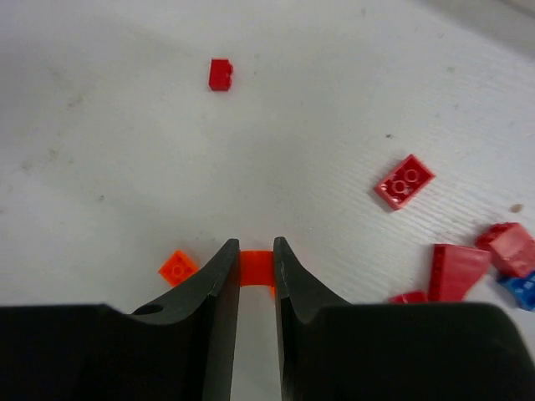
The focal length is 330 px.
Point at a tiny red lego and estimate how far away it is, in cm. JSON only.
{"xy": [411, 175], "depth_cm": 15.9}
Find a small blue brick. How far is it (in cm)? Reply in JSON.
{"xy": [521, 287], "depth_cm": 14.7}
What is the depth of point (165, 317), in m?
0.066
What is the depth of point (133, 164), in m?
0.189
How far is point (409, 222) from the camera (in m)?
0.166
